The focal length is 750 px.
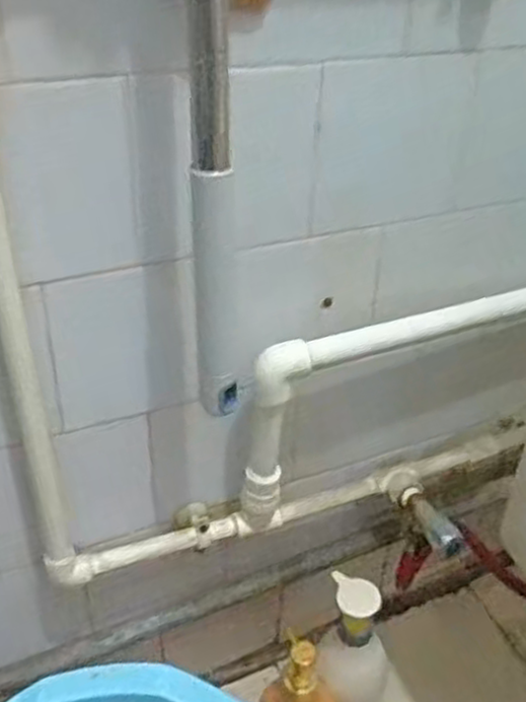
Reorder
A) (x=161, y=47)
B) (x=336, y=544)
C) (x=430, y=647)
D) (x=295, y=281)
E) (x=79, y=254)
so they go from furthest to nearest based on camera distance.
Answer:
(x=430, y=647)
(x=336, y=544)
(x=295, y=281)
(x=79, y=254)
(x=161, y=47)

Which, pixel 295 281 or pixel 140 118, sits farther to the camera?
pixel 295 281

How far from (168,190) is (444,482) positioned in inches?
21.43

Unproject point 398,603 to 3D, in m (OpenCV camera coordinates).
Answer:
(0.156, 0.284, 0.865)

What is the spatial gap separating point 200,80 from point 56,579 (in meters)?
0.482

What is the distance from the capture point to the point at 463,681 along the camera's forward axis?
952 mm

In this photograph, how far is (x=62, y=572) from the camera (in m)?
0.715

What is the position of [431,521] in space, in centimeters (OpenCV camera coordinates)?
(17.8, 17.8, 79.2)

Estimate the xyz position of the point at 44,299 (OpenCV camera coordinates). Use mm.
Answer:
(-166, -40, 587)

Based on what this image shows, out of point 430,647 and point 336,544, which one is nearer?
point 336,544

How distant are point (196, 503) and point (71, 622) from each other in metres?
0.180

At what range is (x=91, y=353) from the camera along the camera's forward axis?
62.9 cm

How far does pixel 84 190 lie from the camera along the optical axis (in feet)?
1.821

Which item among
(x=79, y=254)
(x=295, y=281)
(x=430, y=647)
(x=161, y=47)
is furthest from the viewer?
(x=430, y=647)

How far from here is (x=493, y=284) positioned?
1.025 metres

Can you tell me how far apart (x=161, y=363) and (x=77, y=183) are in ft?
0.585

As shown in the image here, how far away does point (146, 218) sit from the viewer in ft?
1.913

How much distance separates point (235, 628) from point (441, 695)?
0.889 ft

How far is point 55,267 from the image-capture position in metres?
0.576

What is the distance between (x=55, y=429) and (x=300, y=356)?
0.215 meters

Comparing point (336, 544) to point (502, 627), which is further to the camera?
point (502, 627)

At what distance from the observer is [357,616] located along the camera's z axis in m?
0.761

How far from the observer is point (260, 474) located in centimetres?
73.2
